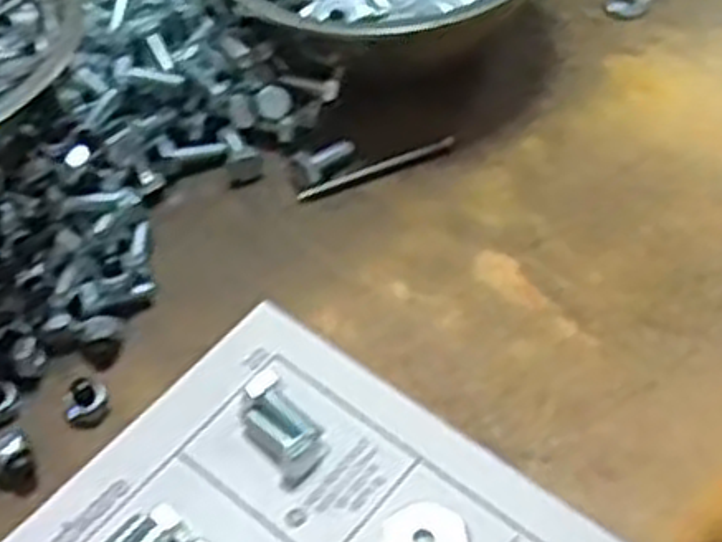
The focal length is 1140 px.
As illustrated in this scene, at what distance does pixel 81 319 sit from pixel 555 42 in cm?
29.2

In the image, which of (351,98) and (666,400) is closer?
(666,400)

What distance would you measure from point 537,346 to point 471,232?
0.217ft

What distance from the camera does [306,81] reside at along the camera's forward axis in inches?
21.64

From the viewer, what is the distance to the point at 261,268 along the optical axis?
50.1cm

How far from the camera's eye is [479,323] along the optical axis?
0.490m

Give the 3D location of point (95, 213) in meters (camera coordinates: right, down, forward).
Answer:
(-0.116, -0.025, 0.486)

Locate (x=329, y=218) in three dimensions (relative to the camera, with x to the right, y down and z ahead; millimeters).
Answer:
(-15, -24, 522)

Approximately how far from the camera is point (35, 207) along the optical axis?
476mm

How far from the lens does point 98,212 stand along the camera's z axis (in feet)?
1.592

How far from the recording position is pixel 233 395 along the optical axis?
0.443 meters

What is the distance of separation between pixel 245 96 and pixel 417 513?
0.745 ft

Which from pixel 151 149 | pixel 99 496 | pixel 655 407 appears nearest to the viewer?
pixel 99 496

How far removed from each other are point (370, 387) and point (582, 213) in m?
0.145

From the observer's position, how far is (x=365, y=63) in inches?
21.84

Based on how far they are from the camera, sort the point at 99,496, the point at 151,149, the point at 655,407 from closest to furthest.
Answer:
the point at 99,496
the point at 655,407
the point at 151,149

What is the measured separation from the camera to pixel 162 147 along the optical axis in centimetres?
53.2

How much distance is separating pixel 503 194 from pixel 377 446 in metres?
0.158

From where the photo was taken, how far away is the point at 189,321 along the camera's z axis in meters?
0.483

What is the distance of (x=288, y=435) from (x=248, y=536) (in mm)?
41

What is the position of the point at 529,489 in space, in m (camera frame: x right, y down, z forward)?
(0.061, 0.080, 0.419)

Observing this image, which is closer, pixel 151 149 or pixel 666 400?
pixel 666 400

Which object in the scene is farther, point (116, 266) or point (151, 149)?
point (151, 149)
